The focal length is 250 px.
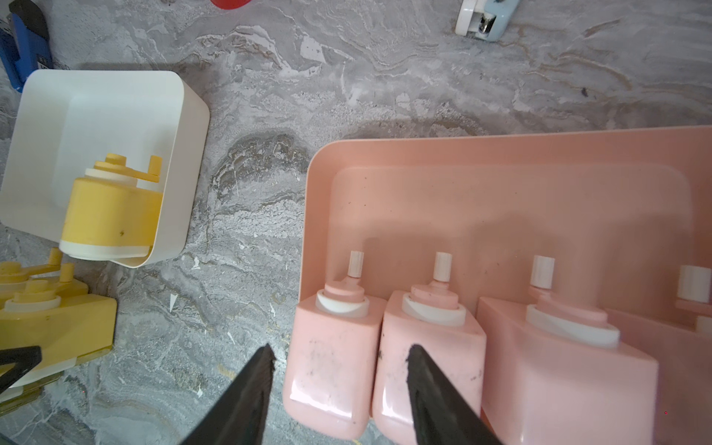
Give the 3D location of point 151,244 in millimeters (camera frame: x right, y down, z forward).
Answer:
(-185, 23, 242)

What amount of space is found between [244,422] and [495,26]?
0.266m

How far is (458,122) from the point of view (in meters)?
0.210

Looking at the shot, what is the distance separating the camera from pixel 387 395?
0.134m

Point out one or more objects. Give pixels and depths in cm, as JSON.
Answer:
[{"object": "pink box", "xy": [500, 185], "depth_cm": 19.5}, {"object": "pink sharpeners", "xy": [331, 355], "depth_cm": 14.2}]

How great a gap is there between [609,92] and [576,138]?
0.232 ft

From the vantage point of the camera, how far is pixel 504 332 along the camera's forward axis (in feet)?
0.445

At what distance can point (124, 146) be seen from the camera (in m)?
0.313

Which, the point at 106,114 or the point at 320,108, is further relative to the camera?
the point at 106,114

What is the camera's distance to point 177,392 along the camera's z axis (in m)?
0.265

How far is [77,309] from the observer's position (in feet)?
0.858

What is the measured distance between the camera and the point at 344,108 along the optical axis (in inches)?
9.41

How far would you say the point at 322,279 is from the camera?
0.724 feet

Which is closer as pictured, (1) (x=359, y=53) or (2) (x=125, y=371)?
(1) (x=359, y=53)

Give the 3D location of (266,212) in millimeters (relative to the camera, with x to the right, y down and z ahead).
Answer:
(-76, -6, 253)

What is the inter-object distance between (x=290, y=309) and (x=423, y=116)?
8.02 inches

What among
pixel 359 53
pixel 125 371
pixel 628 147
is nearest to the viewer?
pixel 628 147

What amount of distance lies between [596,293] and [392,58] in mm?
236
